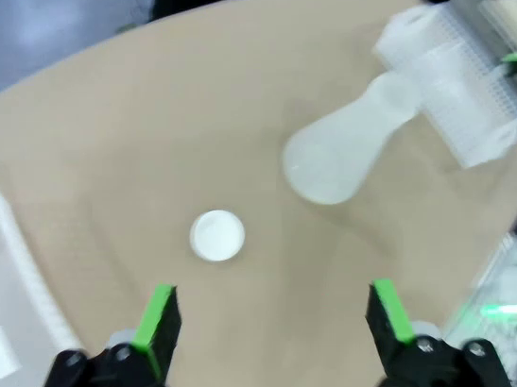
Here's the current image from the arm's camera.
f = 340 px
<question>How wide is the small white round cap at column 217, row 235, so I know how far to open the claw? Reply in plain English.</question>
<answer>My estimate is 58 millimeters.</answer>
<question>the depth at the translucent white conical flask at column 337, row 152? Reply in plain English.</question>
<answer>387 millimeters from the camera.</answer>
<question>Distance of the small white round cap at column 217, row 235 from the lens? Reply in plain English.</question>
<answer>Approximately 356 millimeters.</answer>
